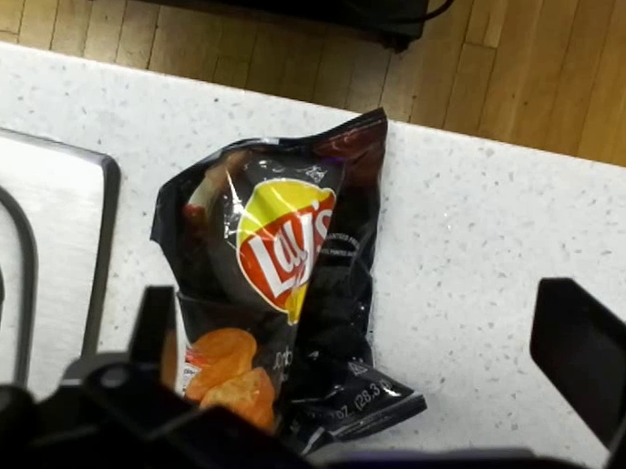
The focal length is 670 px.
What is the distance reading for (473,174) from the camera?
1.058ft

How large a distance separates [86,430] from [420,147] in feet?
0.785

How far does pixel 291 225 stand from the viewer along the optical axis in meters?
0.268

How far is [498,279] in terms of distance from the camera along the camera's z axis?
12.88 inches

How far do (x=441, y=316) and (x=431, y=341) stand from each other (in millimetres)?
13

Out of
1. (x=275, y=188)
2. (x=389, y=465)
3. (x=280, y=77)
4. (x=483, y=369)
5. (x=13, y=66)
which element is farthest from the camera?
(x=280, y=77)

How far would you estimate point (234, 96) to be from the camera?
1.016 feet

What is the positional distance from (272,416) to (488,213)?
5.54 inches

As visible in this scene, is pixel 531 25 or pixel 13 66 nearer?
pixel 13 66

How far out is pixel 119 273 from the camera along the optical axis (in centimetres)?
31.1

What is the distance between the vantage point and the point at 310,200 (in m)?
0.270

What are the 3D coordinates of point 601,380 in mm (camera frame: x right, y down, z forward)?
(56, 29, 140)

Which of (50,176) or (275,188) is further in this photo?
(50,176)

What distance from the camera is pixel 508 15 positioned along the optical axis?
3.913 ft

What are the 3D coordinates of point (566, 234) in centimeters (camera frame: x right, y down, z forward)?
(11.6, 0.0, 32.8)

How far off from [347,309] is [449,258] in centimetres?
5.6

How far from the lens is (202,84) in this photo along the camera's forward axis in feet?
1.013

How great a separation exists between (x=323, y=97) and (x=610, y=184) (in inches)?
34.81

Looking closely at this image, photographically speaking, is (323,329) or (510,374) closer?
(323,329)

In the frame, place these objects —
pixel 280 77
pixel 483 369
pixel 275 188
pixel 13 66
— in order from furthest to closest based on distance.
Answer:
1. pixel 280 77
2. pixel 483 369
3. pixel 13 66
4. pixel 275 188

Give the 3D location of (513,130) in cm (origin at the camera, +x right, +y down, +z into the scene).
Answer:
(34.1, -17.9, 121.1)

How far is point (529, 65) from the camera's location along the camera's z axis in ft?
3.948

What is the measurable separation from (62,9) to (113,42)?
0.343 feet
